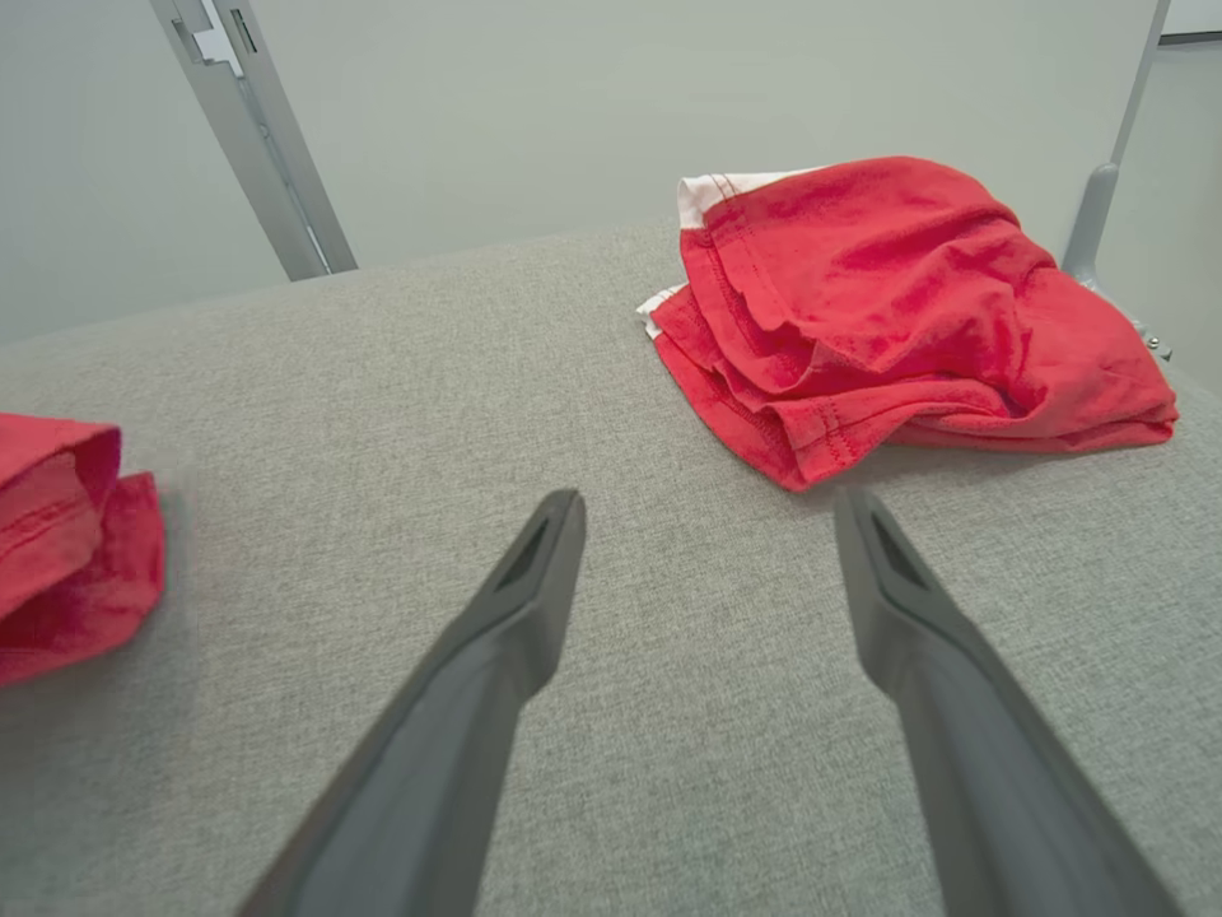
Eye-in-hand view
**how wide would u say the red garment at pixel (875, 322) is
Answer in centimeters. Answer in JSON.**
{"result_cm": 18.2}

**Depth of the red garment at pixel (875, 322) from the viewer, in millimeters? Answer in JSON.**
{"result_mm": 213}

